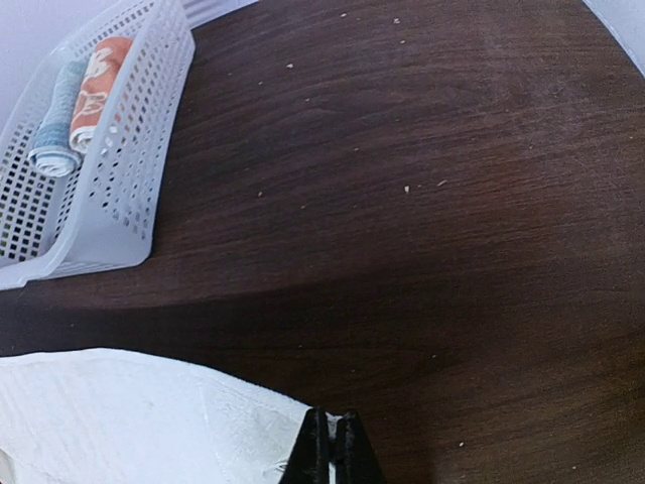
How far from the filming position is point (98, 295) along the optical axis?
0.875 feet

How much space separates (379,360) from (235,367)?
0.09 metres

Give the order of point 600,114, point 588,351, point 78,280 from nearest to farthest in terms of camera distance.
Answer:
point 588,351
point 600,114
point 78,280

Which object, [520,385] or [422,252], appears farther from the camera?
[422,252]

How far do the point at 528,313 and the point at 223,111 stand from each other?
0.30 m

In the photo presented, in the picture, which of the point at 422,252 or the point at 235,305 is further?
the point at 235,305

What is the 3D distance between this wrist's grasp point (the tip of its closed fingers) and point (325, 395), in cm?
10.4

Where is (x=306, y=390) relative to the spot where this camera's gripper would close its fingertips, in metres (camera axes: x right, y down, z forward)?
(-0.014, 0.036, 0.101)

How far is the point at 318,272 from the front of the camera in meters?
0.22

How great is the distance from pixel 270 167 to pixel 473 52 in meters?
0.20

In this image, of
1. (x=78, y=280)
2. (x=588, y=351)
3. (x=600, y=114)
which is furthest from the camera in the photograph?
(x=78, y=280)

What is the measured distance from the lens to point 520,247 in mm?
186

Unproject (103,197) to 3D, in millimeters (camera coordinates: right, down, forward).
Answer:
(-142, -27, 184)

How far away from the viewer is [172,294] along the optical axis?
0.24m

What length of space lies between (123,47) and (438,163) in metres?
0.35

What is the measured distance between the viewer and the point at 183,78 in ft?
1.03

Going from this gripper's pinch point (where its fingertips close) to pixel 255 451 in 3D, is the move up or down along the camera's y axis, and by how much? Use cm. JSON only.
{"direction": "down", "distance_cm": 3.8}

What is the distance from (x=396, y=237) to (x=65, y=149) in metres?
0.36

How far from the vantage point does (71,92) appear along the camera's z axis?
30.2 centimetres

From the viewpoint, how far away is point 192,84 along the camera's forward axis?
0.33m

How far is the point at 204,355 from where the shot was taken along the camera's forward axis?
21.8cm

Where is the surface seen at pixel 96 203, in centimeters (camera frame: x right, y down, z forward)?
(-14.1, -2.3, 17.5)

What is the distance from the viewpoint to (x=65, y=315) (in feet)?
0.90

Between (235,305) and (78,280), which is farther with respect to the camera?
(78,280)

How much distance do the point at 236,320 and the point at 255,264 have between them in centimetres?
4.0

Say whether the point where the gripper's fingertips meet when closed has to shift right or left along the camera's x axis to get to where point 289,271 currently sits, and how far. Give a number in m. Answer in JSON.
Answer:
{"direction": "left", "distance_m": 0.026}

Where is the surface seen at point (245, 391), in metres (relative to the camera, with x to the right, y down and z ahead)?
(-0.032, 0.060, 0.124)
